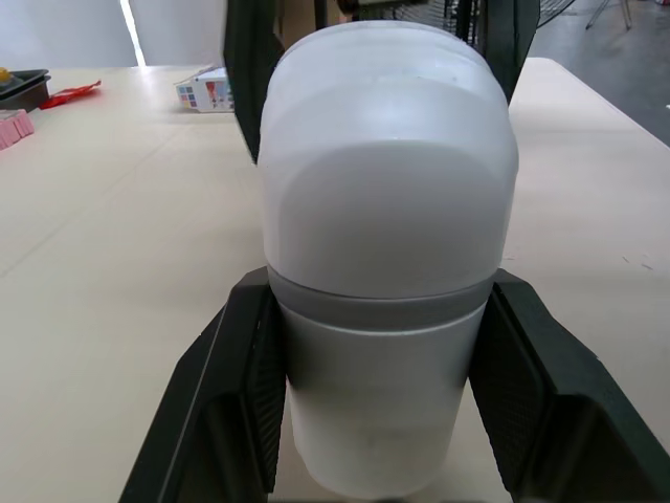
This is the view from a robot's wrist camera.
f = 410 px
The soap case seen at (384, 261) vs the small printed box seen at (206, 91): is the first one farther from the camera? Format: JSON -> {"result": false}
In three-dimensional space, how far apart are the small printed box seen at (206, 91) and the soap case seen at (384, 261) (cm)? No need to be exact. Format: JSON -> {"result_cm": 39}
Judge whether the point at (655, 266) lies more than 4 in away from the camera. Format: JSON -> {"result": true}
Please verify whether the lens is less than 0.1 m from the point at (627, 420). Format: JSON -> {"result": true}
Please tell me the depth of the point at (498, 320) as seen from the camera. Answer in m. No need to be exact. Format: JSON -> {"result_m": 0.07}
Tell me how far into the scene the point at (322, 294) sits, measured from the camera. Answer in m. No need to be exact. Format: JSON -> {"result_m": 0.07}
